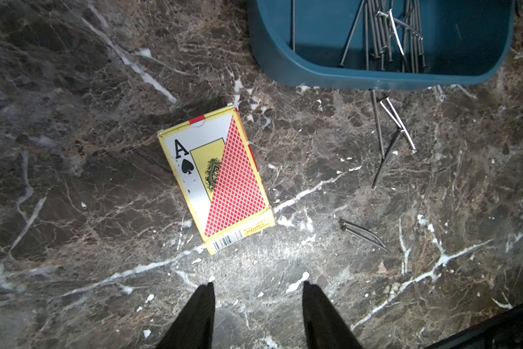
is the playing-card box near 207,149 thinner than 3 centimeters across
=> No.
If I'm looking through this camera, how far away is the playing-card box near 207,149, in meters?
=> About 0.168 meters.
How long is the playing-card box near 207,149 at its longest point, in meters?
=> About 0.103 meters.
